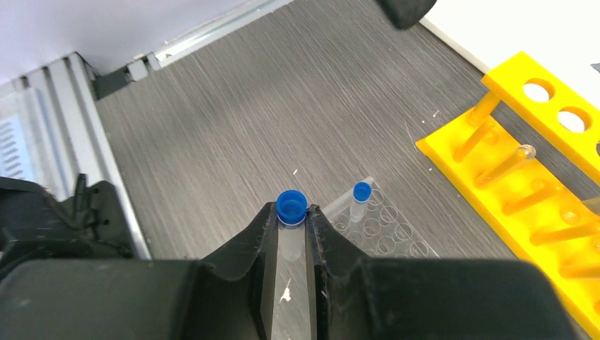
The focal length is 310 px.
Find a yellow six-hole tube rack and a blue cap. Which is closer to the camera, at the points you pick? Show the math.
Yellow six-hole tube rack: pixel (534, 212), depth ~ 27.2 cm
Blue cap: pixel (290, 203), depth ~ 13.0 cm
Comparison: 13.0 < 27.2
Closer to the camera: blue cap
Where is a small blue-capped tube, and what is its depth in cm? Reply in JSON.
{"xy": [361, 193], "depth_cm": 22.0}
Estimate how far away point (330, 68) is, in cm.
36.8
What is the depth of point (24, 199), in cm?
19.9
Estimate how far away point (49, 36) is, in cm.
38.9
